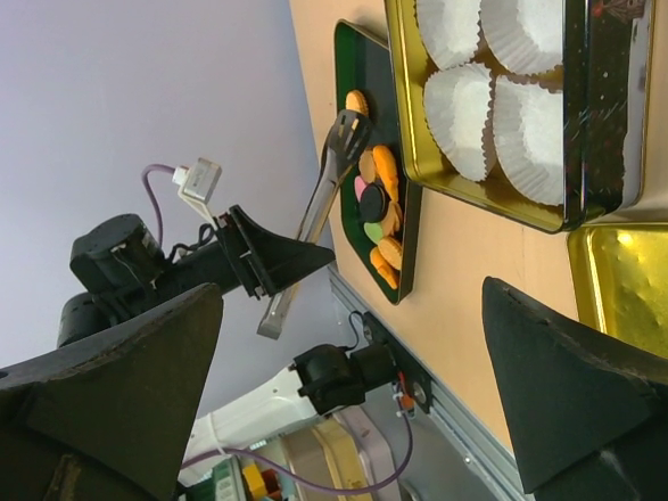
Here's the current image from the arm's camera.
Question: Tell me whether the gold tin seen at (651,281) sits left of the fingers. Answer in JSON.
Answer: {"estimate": false}

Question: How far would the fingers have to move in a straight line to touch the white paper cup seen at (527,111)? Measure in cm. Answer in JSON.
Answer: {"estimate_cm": 20.1}

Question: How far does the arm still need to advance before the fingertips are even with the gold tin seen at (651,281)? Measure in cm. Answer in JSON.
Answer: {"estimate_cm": 5.6}

